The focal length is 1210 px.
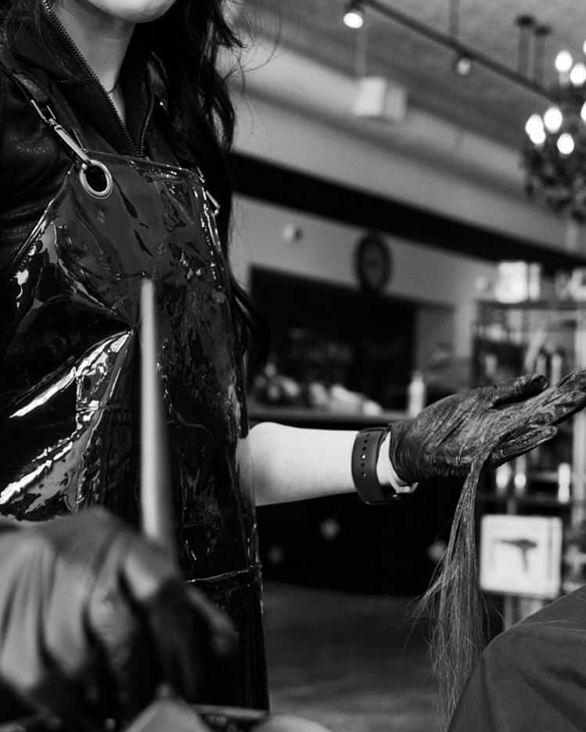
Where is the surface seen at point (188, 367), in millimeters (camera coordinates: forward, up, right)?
(1060, -1, -91)

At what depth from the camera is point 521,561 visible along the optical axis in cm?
461

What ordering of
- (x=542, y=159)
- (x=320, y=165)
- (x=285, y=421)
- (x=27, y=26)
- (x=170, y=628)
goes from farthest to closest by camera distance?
(x=320, y=165)
(x=285, y=421)
(x=542, y=159)
(x=27, y=26)
(x=170, y=628)

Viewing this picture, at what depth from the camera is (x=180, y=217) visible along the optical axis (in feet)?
3.60

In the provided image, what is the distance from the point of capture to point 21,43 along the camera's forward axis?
98cm

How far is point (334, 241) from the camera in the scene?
1012 cm

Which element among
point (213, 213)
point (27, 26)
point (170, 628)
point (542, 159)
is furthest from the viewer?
point (542, 159)

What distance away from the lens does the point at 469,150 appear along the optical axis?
9259 mm

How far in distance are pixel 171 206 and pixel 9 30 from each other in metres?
0.21

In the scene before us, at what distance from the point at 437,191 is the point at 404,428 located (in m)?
9.49

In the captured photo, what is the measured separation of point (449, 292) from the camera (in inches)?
462

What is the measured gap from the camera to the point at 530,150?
5901 mm

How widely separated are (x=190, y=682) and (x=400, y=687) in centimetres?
482

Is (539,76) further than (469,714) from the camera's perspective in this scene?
Yes

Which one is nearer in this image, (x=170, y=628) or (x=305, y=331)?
(x=170, y=628)

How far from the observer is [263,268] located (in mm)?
9302

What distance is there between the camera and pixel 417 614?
129 cm

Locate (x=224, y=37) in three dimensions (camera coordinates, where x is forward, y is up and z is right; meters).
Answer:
(1.33, 0.36, -0.07)

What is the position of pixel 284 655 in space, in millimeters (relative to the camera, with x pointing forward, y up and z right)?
(5658, -1352, -41)

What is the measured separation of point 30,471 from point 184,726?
52cm

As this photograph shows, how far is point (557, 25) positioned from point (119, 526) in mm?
7724

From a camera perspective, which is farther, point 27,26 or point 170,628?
point 27,26

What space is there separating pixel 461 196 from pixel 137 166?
32.9 ft
